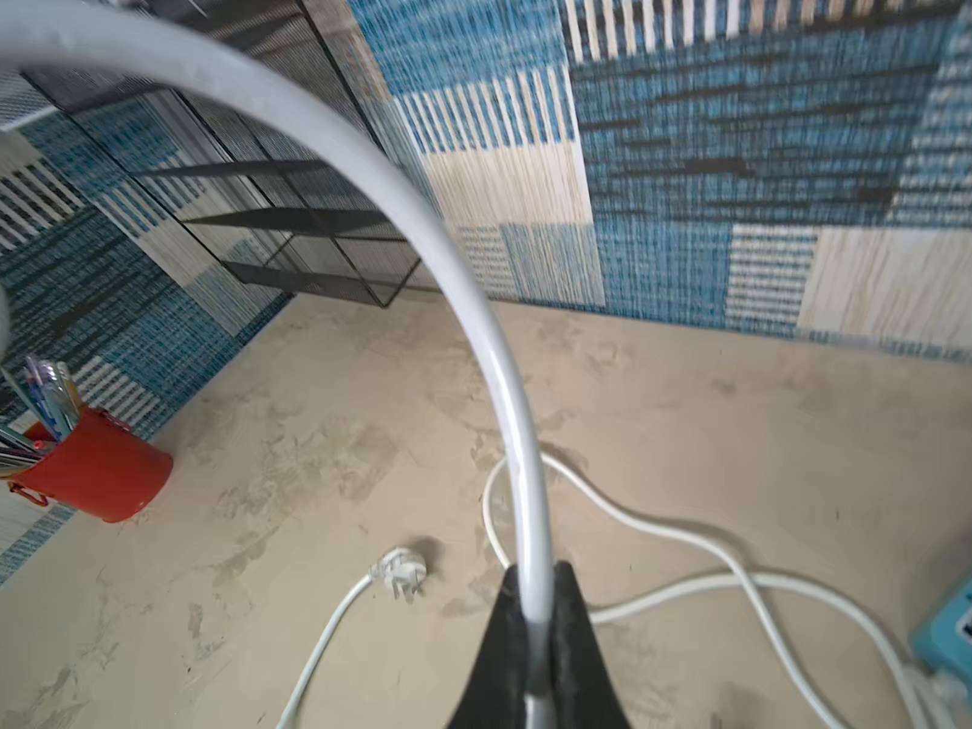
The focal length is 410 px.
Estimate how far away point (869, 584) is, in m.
0.280
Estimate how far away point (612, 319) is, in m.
0.503
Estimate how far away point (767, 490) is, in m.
0.334
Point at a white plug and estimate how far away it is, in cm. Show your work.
Position in the image: (399, 568)
Edges: (385, 555), (420, 589)
Size in the image = √((420 - 385)² + (589 - 555)²) = 49 px
Actual size ≈ 4.1 cm
Depth = focal length · actual size / size in the image = 410 · 4.1 / 49 = 34.3 cm
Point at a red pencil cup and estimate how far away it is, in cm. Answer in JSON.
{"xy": [103, 472], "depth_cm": 48.3}
